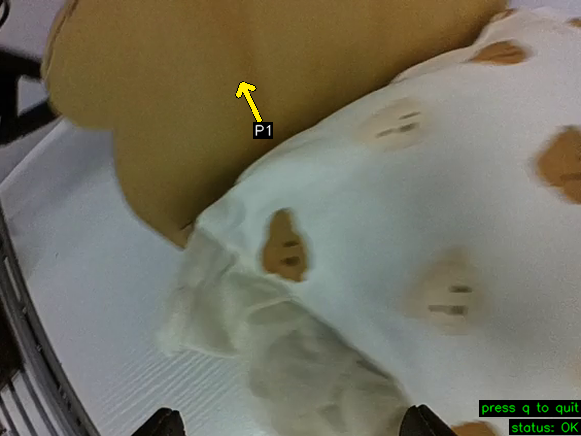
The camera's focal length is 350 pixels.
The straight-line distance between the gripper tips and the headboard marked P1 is 15.4 cm.
